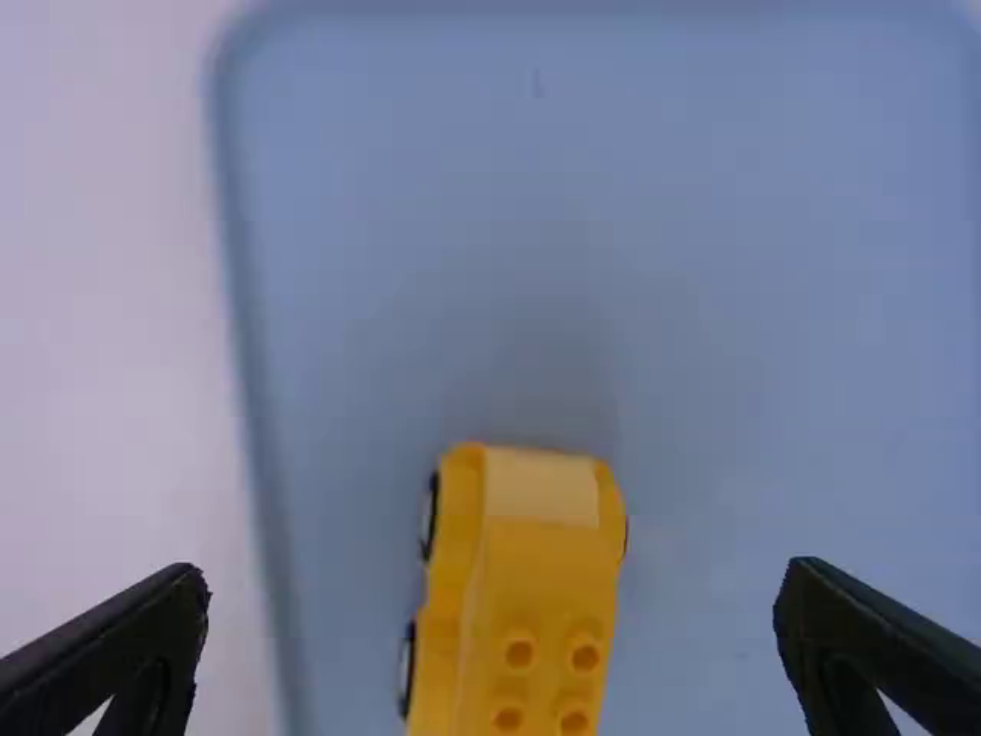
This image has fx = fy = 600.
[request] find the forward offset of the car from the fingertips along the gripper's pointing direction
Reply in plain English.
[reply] Close to 48 mm.
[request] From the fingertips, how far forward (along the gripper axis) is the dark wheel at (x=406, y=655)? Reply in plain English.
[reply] The dark wheel at (x=406, y=655) is 65 mm ahead.
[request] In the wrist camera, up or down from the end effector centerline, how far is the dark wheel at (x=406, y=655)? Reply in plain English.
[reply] Moving 94 mm down aligns it.
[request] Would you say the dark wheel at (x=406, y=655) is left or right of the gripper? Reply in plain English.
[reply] Left for the dark wheel at (x=406, y=655).
